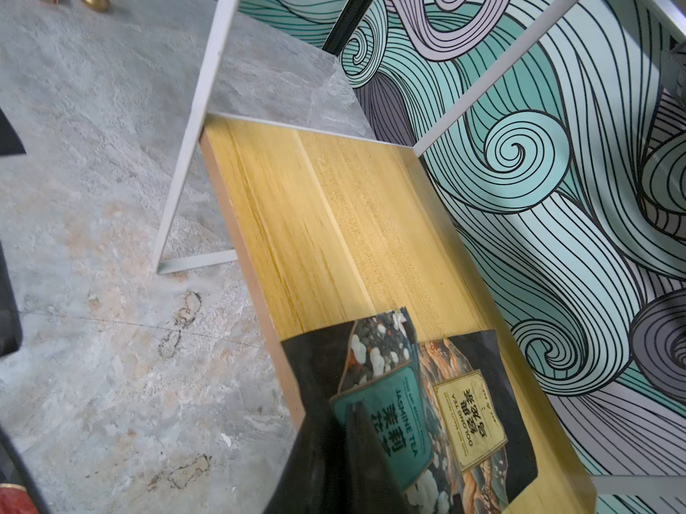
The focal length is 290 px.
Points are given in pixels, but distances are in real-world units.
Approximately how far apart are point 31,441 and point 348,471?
0.22 metres

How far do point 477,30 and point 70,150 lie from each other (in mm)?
582

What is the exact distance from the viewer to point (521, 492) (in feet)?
0.52

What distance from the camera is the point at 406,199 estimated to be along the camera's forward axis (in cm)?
22.4

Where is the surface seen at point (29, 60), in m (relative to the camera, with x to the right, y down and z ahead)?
(-0.285, -0.166, 0.246)

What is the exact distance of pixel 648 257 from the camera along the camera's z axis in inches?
15.15

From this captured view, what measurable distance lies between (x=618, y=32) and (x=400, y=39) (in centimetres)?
33.8

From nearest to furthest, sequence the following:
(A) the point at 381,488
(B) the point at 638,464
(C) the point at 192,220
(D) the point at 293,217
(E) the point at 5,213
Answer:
(A) the point at 381,488, (D) the point at 293,217, (E) the point at 5,213, (C) the point at 192,220, (B) the point at 638,464

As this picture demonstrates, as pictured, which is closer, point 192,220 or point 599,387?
point 192,220

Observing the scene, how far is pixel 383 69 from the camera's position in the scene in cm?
61.0

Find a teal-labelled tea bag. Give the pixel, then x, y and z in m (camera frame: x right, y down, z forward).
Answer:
[383, 409], at (0.016, 0.056, 0.115)

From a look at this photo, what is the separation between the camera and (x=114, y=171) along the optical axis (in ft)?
0.83

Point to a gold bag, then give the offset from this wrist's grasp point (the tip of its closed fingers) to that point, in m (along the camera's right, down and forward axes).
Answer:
(468, 423), offset (0.068, 0.031, 0.059)

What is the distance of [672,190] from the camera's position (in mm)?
365

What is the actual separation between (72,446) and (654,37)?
67.2 centimetres

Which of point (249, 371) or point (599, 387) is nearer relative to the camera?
point (249, 371)

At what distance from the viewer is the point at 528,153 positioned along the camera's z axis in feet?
1.50

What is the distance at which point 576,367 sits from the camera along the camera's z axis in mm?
448

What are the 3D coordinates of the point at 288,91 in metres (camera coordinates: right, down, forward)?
(-0.090, -0.254, 0.467)
